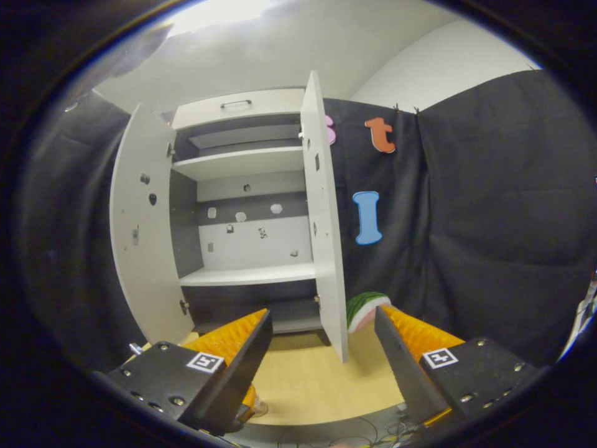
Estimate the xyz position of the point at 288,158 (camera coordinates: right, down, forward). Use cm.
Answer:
(-4.0, -26.1, 66.6)

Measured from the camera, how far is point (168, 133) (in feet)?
1.618

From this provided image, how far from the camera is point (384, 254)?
1010mm

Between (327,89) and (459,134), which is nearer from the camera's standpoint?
(459,134)

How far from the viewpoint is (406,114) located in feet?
3.514

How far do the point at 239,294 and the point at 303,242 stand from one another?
406mm

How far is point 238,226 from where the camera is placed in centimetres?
82.5

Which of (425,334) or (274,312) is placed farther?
(274,312)

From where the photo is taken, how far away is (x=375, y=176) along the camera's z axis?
3.327 feet

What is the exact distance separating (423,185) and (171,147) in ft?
4.329

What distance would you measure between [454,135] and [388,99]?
0.989 meters

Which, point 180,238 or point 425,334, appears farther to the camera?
point 180,238

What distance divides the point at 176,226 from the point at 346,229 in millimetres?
776

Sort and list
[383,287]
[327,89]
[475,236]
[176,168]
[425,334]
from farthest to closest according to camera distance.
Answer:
[327,89]
[383,287]
[475,236]
[176,168]
[425,334]

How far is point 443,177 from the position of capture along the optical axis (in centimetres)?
93.7

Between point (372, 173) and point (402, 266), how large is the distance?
2.106ft

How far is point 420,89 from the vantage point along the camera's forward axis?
1042mm

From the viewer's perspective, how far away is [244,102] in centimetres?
57.9

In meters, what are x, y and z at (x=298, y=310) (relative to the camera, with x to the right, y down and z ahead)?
(-0.009, 0.413, 0.766)

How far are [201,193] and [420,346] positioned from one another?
3.007ft

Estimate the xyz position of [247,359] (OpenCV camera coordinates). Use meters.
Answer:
(-0.032, 0.086, 0.086)

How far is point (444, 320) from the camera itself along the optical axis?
86.7 cm

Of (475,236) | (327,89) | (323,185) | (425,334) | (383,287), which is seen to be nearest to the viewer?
(425,334)
